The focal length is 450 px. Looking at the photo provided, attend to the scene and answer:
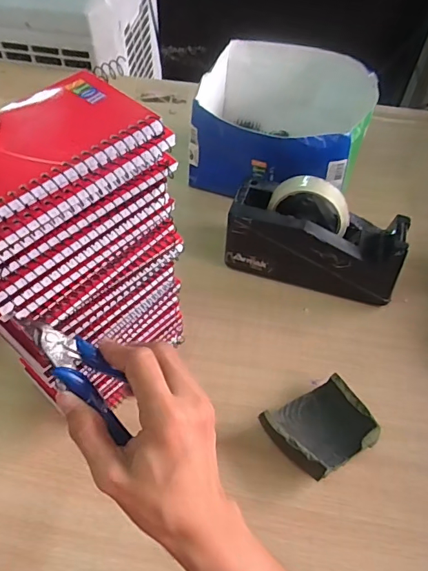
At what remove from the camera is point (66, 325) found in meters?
0.33

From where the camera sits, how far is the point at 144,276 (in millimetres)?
364

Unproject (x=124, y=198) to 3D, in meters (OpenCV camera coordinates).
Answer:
(-0.057, -0.056, 0.290)

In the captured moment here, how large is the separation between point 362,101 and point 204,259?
1.109 feet

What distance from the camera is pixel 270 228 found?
0.52 m

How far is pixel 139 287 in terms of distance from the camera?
36.9cm

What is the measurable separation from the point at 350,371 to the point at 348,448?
9.8cm

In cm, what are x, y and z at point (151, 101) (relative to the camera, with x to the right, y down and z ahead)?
(-11.7, -34.5, 84.7)

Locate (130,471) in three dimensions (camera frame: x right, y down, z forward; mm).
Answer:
(-49, 108, 264)

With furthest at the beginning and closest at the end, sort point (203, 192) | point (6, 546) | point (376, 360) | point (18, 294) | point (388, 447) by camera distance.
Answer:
point (203, 192) → point (376, 360) → point (388, 447) → point (6, 546) → point (18, 294)

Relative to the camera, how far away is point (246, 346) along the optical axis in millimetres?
521

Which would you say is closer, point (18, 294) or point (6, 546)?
point (18, 294)

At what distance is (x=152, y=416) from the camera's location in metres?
0.26

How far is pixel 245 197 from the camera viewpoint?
0.54 metres

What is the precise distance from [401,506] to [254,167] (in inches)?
16.63

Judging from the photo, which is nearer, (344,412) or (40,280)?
(40,280)

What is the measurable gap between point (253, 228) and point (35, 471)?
33.6 centimetres

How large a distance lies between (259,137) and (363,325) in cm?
26.5

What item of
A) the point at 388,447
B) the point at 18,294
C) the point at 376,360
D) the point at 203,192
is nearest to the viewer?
the point at 18,294

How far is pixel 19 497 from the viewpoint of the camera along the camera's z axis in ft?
1.37

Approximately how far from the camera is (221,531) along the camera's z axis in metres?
0.28

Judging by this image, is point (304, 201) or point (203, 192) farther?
point (203, 192)

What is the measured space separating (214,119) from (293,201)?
0.15 meters
